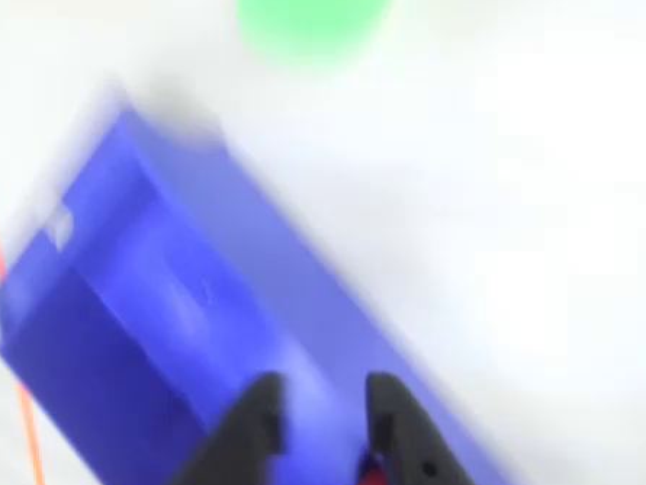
Operator: what is distance of the point at (x=383, y=222) to the camera
Tell me briefly.
Robot: 0.217 meters from the camera.
Operator: How far away from the viewer does the point at (x=325, y=118) sit? Tell me briefly.
Robot: Roughly 0.220 meters.
Operator: How far does the point at (x=360, y=199) lie from the point of view of this shot? Tell me briefly.
Robot: Looks like 0.219 meters.
Operator: please estimate depth for the point at (x=449, y=179)
Answer in a sentence.
Robot: Its depth is about 0.208 meters.
Operator: farther from camera: the point at (x=598, y=193) than the point at (x=3, y=53)? Yes or no?
Robot: No.
